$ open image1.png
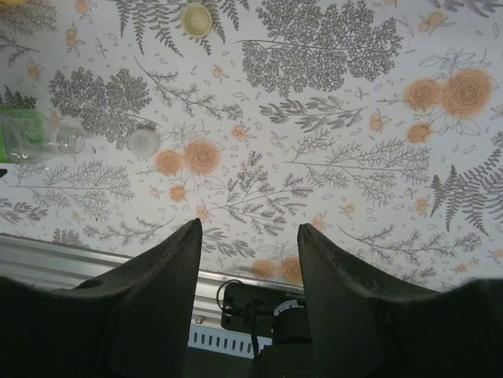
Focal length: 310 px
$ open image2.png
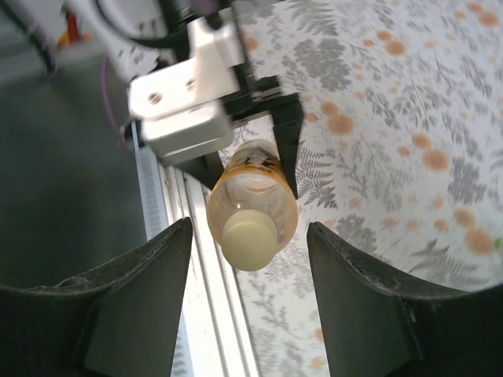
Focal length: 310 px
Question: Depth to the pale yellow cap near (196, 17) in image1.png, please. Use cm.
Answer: About 31.1 centimeters.

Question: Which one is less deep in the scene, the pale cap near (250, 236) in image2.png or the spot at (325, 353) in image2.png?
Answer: The pale cap near (250, 236) in image2.png.

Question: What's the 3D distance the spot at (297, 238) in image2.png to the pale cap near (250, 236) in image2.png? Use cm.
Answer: About 35.2 centimeters.

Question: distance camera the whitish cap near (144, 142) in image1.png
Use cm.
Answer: About 35.6 centimeters.

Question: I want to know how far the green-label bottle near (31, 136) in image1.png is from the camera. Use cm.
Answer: About 34.3 centimeters.

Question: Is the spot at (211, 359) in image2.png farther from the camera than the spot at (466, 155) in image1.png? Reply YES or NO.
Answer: YES.

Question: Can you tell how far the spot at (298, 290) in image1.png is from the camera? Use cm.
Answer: About 39.7 centimeters.

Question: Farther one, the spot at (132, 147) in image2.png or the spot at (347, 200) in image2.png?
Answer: The spot at (132, 147) in image2.png.

